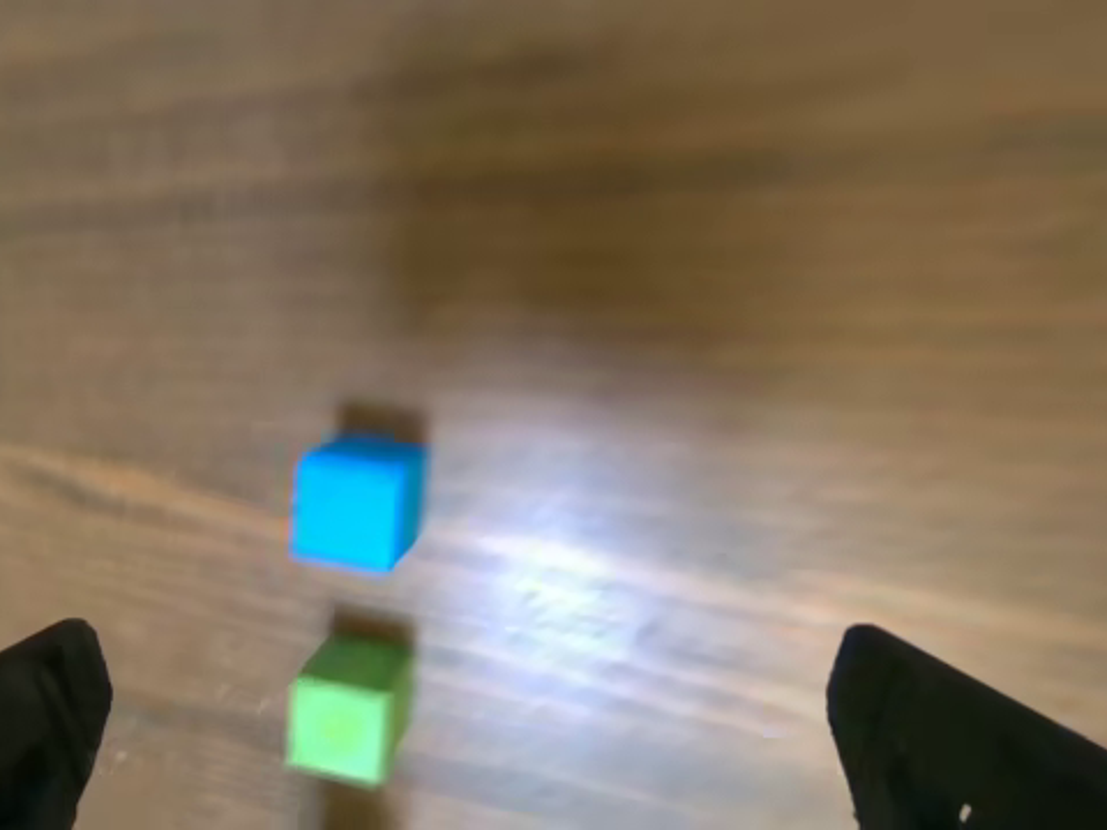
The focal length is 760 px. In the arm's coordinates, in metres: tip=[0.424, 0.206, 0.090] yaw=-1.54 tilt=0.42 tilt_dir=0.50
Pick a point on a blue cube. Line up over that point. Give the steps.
Blue cube: pixel (354, 501)
Where the gripper would land: (546, 492)
Gap right in the picture ≈ -0.045 m
Gap up in the picture ≈ 0.000 m
Picture right, in the arm's axes = (cos(yaw), sin(yaw)) = (cos(-1.54), sin(-1.54)) = (0.031, -1.000)
Picture up, in the arm's axes = (-sin(yaw), cos(yaw)) = (1.000, 0.031)
Move = gap right * picture right + gap up * picture up = -0.045 * (0.031, -1.000) + 0.000 * (1.000, 0.031) = (-0.001, 0.045) m
Target = tip + move = (0.424, 0.206) + (-0.001, 0.045) = (0.423, 0.251) m
Length of the move = sqrt((-0.001)^2 + 0.045^2) = 0.045 m
Lined up before moving (within 0.02 m)? 0.045 >= 0.02, so no
